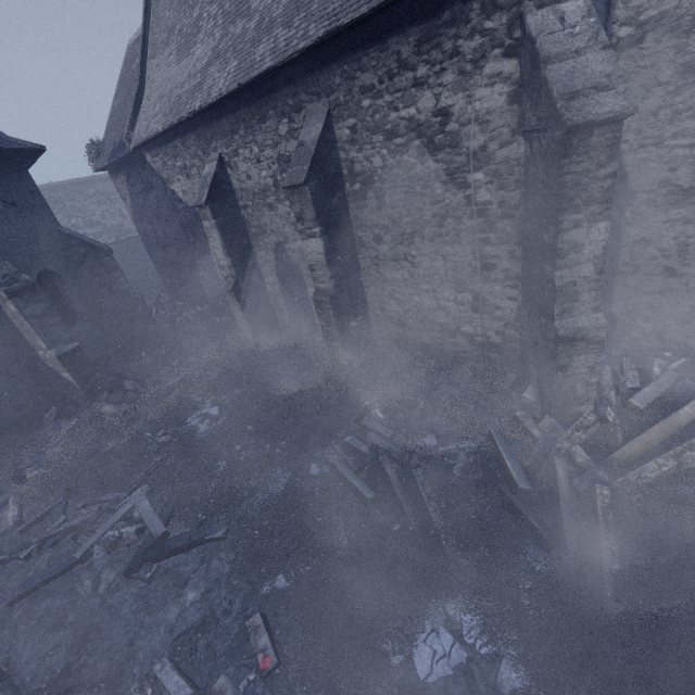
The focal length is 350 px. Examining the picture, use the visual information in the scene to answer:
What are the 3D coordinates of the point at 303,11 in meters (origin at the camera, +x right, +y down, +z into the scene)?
(-0.81, -6.18, 6.39)

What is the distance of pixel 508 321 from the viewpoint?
6.86 metres

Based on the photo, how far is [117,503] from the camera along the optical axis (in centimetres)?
680

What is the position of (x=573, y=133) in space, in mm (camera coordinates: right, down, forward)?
(2550, -2416, 3914)

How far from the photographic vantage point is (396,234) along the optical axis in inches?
295

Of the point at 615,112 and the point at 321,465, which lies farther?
the point at 321,465

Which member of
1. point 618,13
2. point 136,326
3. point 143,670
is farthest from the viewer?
point 136,326

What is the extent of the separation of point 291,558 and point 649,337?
8523 millimetres

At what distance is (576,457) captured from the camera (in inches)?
207

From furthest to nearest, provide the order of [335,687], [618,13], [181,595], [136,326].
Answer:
[136,326] → [618,13] → [181,595] → [335,687]

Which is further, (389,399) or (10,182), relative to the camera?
(10,182)

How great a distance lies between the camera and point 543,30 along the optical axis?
13.7 feet

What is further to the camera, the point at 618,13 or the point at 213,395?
the point at 213,395

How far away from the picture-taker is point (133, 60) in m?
15.3

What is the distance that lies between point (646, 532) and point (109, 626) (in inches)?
286

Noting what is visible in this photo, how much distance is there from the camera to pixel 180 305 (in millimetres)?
18766

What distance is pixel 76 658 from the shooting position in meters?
4.70

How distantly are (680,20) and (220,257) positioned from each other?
10675 millimetres

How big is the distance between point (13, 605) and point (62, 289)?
9106 mm

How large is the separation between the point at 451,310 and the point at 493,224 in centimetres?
200

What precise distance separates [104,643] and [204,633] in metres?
1.49

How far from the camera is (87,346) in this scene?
11.5 m

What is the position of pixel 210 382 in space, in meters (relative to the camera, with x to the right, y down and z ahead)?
(-3.88, 1.00, 9.80)
